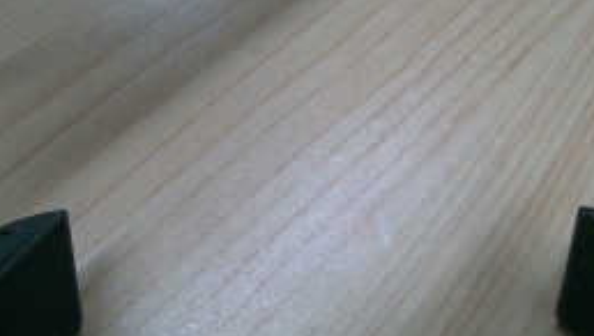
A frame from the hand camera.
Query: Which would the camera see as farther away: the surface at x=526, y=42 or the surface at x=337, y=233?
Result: The surface at x=526, y=42 is more distant.
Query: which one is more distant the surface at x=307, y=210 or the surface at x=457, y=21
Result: The surface at x=457, y=21, by depth.
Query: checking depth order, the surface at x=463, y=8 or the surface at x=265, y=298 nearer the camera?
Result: Should be the surface at x=265, y=298.
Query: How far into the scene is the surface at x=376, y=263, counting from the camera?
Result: Roughly 13.6 centimeters.
